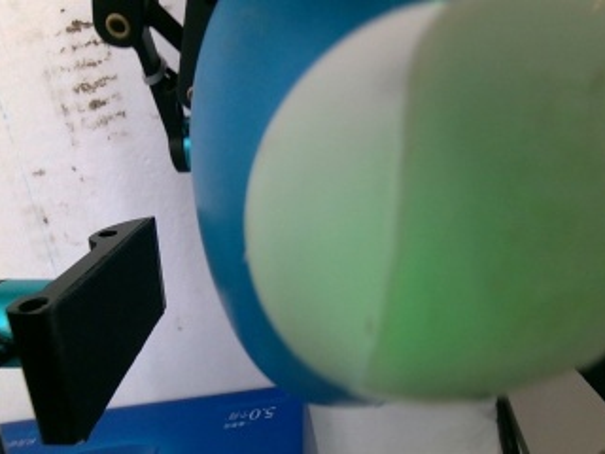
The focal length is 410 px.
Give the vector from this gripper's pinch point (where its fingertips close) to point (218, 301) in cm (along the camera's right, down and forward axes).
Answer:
(-7.0, 4.5, 17.6)

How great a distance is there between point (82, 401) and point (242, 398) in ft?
0.805

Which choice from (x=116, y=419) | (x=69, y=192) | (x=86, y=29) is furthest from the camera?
(x=116, y=419)

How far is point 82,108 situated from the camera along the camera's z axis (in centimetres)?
25.8

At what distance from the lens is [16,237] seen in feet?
0.913

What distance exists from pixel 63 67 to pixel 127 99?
42mm

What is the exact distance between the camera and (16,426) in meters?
0.304

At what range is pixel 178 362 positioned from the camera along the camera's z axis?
0.301 metres

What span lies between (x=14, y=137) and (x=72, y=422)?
25.9 centimetres

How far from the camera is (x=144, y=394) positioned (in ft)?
1.008

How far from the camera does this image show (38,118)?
0.852 feet

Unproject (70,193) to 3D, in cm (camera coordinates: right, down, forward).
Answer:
(-15.3, -2.2, 27.1)

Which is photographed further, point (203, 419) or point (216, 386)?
point (216, 386)

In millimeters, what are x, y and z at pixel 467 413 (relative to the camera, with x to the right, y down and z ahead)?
(128, 144, 314)

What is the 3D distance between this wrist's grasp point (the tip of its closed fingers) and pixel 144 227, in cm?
5.1

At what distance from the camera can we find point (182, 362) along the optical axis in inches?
11.86

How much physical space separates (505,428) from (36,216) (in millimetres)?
378

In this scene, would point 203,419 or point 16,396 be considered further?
point 16,396

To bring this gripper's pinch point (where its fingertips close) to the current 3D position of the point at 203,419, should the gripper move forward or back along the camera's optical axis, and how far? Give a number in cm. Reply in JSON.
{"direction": "forward", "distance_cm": 16.8}

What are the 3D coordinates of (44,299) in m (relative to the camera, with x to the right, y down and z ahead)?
(-0.042, 0.012, 0.066)

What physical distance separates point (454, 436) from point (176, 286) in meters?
0.243

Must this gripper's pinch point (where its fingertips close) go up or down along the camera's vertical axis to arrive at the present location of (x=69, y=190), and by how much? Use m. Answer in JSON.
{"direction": "up", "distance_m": 0.032}

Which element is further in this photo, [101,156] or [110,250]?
[101,156]

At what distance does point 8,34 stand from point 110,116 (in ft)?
0.243

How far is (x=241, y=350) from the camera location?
0.982 ft

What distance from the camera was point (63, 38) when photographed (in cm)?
24.9

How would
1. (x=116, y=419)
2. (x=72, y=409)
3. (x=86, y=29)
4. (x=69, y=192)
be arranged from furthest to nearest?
(x=116, y=419), (x=69, y=192), (x=86, y=29), (x=72, y=409)
